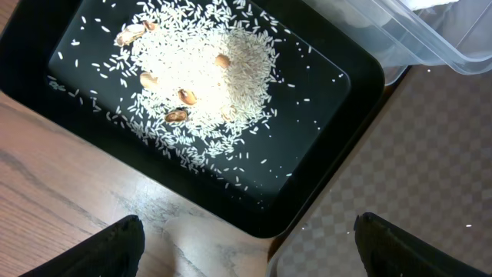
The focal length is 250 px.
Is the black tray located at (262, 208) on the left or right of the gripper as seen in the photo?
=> right
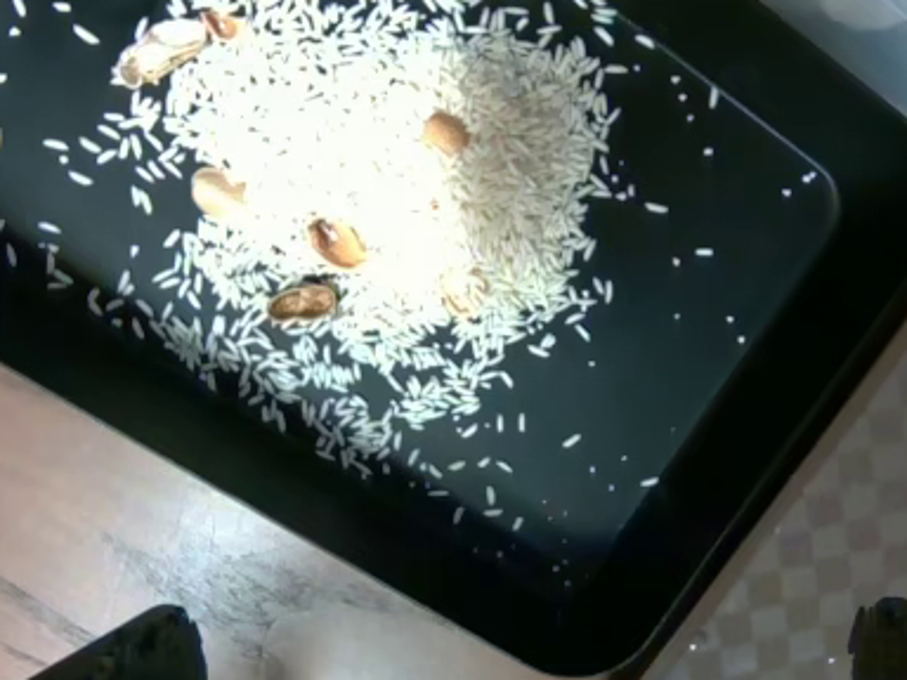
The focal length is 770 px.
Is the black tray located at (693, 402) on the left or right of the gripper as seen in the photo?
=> right
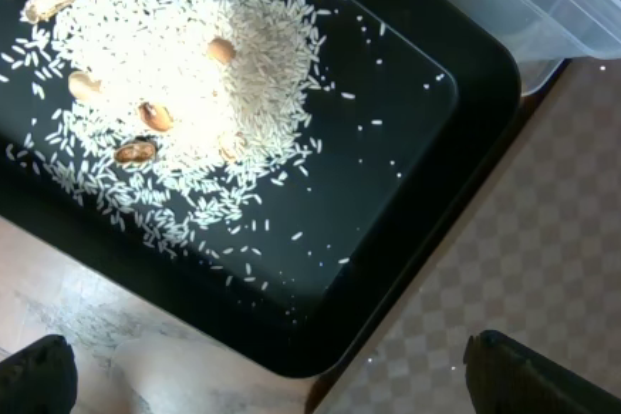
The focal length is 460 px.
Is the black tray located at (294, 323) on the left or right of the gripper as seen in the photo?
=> right
